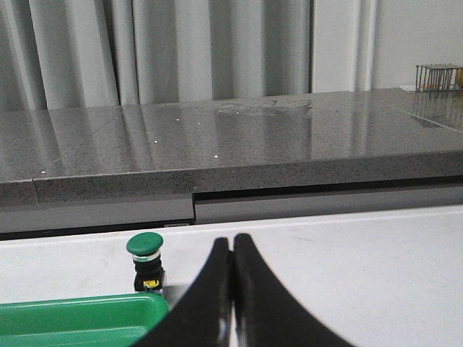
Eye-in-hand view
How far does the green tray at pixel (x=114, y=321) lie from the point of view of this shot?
roughly 37.2 centimeters

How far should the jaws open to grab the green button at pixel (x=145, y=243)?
roughly 3.7 centimeters

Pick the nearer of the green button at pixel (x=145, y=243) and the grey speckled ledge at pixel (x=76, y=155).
the green button

